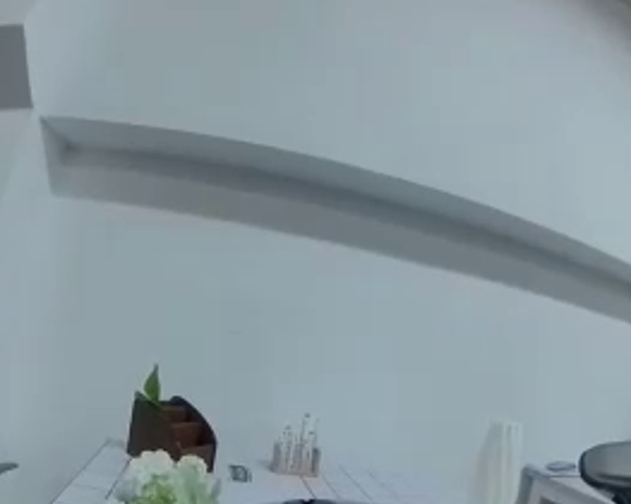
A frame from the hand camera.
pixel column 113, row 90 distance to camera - 81.6 centimeters
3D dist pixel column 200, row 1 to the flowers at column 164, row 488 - 114.9 centimeters
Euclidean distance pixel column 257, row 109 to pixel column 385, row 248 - 49.5 centimeters
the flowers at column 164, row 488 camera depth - 35.7 centimeters
